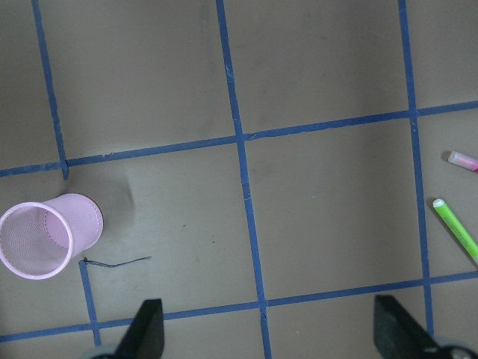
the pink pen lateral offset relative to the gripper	11.4 in to the right.
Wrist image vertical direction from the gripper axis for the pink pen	Up.
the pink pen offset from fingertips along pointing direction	12.6 in.
